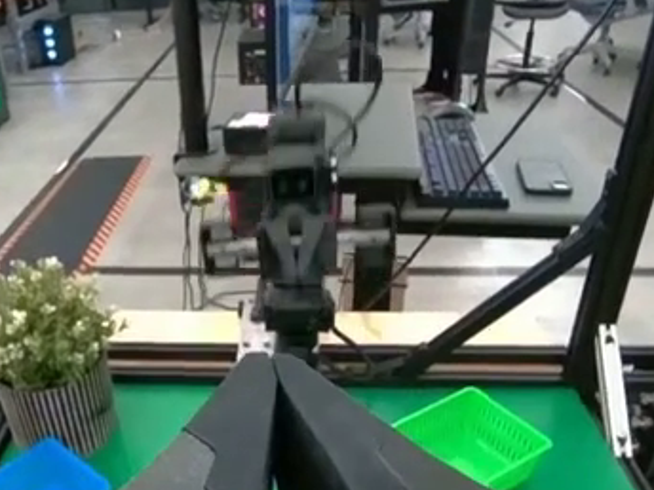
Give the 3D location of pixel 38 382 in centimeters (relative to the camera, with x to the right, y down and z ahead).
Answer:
(-31.9, 15.3, 63.5)

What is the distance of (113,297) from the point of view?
247.8 cm

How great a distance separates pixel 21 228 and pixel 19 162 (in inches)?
41.90

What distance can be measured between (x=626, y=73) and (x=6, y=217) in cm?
428.0

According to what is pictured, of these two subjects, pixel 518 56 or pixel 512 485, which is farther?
pixel 518 56

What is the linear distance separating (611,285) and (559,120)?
3474 millimetres

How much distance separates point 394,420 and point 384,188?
50.7 cm

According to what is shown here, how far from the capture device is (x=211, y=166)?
1218mm

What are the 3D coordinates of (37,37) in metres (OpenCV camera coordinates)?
(-2.562, -1.856, 5.197)

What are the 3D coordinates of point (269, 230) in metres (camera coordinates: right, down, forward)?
(-0.058, -0.013, 0.597)

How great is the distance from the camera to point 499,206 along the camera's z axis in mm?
1165

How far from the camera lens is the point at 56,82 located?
5.190 meters

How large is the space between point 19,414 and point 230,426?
2.274 feet

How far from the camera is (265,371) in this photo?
96 mm

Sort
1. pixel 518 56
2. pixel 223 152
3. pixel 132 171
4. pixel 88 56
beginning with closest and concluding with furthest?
pixel 223 152 → pixel 132 171 → pixel 518 56 → pixel 88 56

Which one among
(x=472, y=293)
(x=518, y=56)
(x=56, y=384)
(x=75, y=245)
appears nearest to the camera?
(x=56, y=384)

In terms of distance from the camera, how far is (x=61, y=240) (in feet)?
9.500

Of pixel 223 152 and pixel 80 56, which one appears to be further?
pixel 80 56

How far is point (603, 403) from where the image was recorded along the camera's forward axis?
2.491ft

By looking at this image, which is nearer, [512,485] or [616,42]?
[512,485]

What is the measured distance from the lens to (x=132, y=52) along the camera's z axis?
5.610 m

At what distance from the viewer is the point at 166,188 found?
3438 millimetres

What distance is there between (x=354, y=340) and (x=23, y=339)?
18.43 inches
